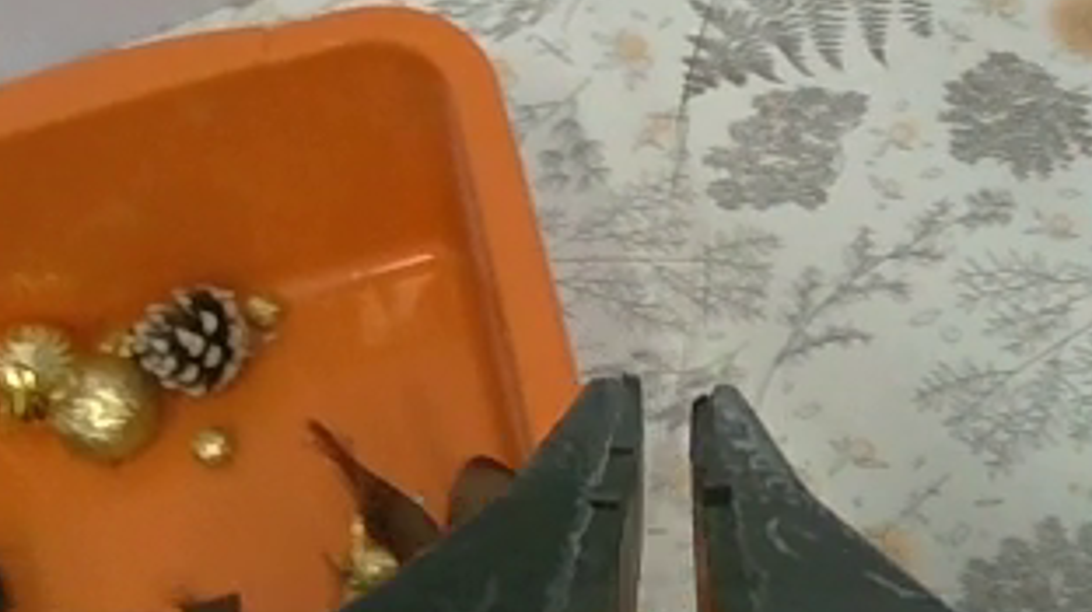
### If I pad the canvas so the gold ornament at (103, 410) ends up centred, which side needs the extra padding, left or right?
Left.

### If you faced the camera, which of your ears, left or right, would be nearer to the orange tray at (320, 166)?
Right.

